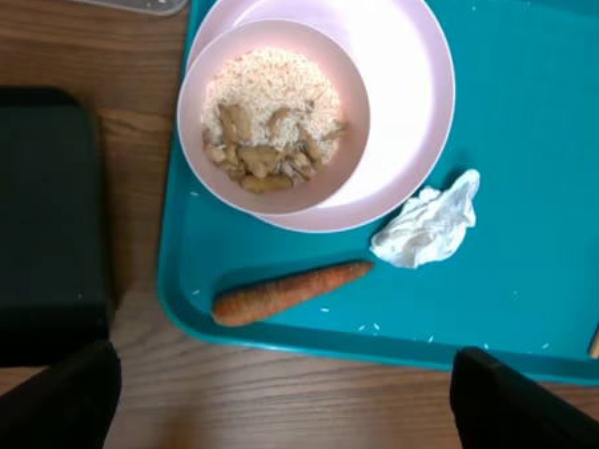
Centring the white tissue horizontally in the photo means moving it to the left.
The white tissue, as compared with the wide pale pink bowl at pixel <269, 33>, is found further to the right in the image.
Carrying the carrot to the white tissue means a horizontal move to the right in the frame.
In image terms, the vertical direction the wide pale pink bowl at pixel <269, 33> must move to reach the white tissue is down.
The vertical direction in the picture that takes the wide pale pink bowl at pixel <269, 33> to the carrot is down.
